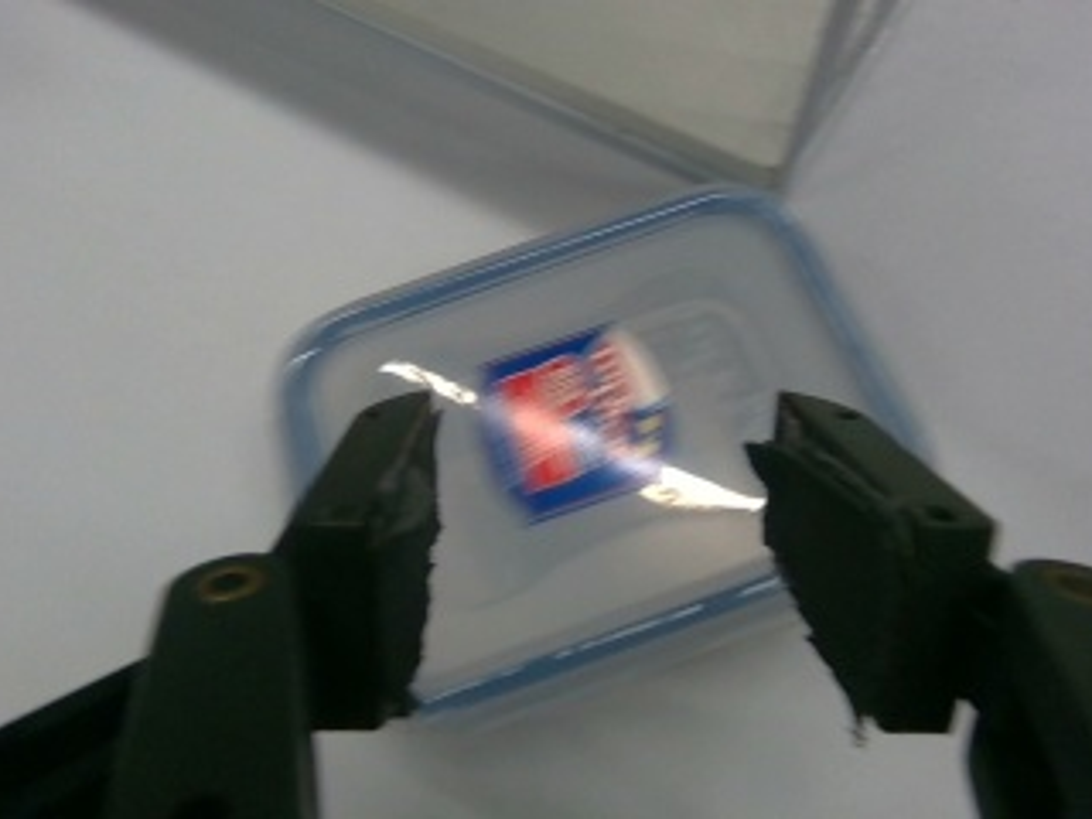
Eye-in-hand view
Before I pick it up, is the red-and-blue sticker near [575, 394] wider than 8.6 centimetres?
Nope
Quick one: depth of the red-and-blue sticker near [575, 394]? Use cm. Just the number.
15.9
